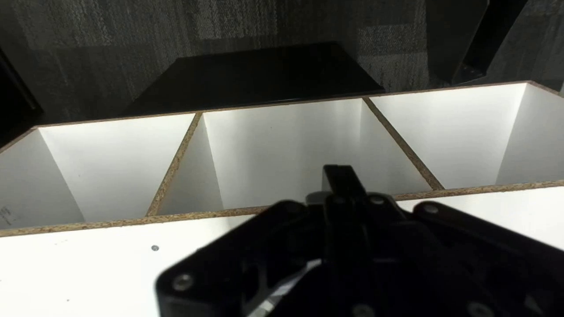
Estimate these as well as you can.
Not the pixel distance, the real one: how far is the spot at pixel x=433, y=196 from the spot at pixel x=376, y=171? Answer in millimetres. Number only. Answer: 191
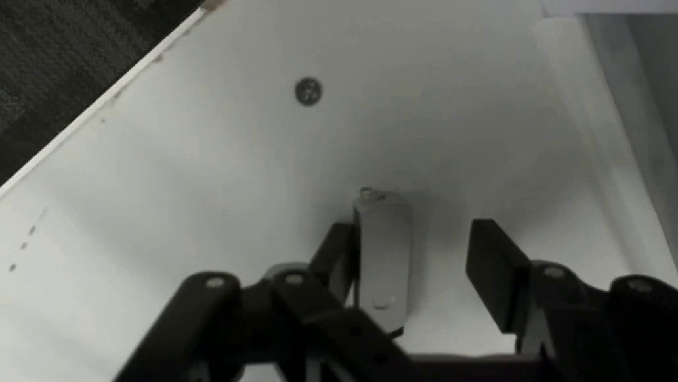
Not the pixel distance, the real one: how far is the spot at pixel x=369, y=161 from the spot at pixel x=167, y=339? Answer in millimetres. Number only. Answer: 81
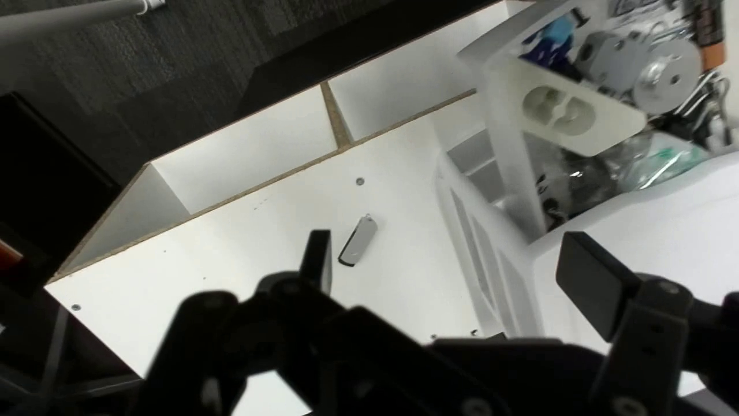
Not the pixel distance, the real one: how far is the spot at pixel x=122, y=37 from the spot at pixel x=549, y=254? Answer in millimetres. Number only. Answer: 1102
